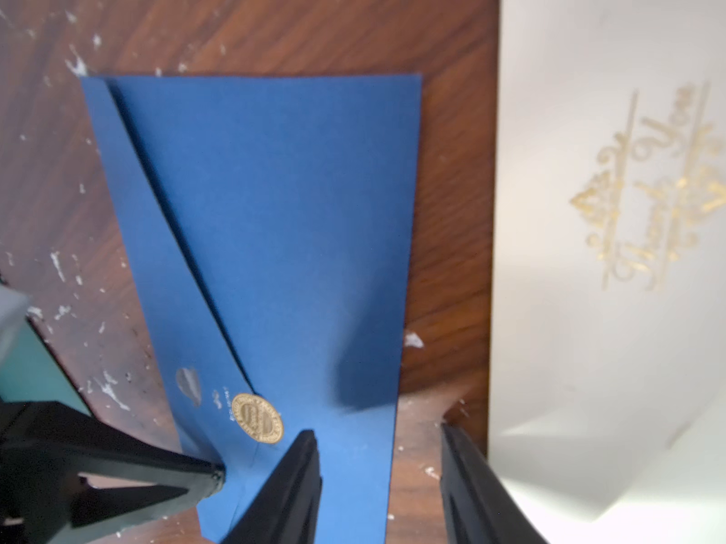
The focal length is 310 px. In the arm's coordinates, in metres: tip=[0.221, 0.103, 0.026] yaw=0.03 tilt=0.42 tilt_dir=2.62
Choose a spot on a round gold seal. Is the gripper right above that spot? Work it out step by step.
Round gold seal: at (259, 420)
Spot straight below the gripper: (377, 416)
Gap right in the picture ≈ -0.053 m
Gap up in the picture ≈ -0.018 m
Picture right, in the arm's axes = (cos(yaw), sin(yaw)) = (cos(0.03), sin(0.03)) = (1.000, 0.030)
Picture up, in the arm's axes = (-sin(yaw), cos(yaw)) = (-0.030, 1.000)
Move = gap right · picture right + gap up · picture up = -0.053 · (1.000, 0.030) + (-0.018) · (-0.030, 1.000) = (-0.052, -0.020) m
New position = tip + move = (0.221, 0.103) + (-0.052, -0.020) = (0.169, 0.083) m
Length of the move = √((-0.052)² + (-0.020)²) = 0.056 m
Lined up (within 0.02 m)? 0.056 ≥ 0.02, so no
